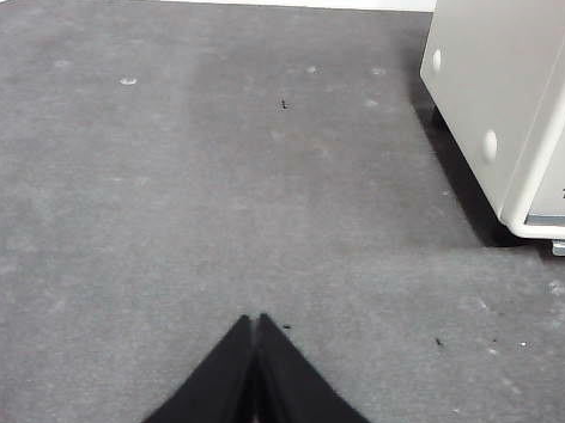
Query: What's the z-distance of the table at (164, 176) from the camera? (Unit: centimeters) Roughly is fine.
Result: 37
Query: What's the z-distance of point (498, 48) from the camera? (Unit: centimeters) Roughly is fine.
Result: 31
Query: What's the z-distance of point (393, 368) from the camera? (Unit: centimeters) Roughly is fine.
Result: 26
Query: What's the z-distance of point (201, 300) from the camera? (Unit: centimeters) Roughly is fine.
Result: 28
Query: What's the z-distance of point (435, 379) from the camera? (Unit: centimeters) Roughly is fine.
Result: 25
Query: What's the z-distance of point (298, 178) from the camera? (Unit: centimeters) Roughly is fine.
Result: 37
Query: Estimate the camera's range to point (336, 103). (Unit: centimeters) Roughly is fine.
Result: 47
